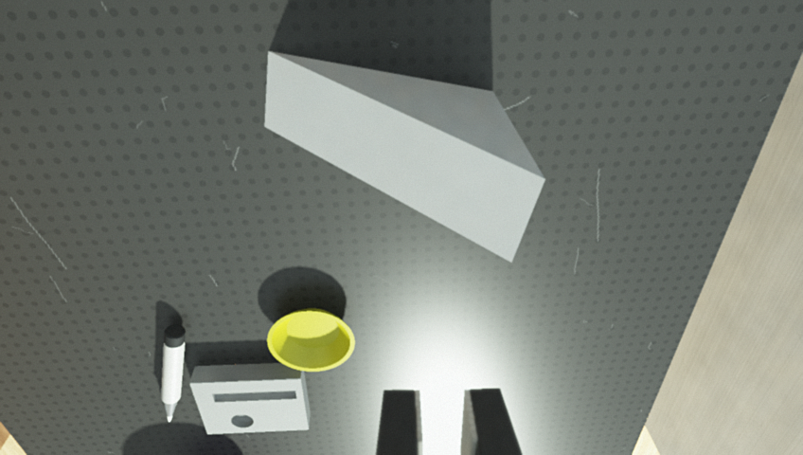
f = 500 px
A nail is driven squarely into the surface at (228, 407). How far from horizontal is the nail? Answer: ~89 degrees
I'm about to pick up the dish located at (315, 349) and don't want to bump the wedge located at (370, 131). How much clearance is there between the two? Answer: ~5 inches
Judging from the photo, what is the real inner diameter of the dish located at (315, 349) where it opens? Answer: ~2 inches
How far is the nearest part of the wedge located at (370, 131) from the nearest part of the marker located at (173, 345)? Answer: ~7 inches
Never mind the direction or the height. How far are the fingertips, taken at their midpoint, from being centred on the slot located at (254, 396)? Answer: ~10 inches
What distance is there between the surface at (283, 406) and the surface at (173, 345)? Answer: ~4 inches
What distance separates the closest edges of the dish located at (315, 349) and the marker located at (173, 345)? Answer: ~2 inches
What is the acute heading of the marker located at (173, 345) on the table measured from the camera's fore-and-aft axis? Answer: ~21 degrees
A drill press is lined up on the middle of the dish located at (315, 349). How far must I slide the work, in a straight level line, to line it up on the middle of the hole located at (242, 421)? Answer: ~4 inches
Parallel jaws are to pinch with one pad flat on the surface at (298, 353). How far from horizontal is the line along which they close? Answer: ~39 degrees
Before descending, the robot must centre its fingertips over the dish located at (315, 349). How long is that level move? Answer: ~7 inches
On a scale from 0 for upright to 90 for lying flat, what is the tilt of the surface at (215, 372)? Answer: ~0 degrees
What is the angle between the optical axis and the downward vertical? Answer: ~35 degrees
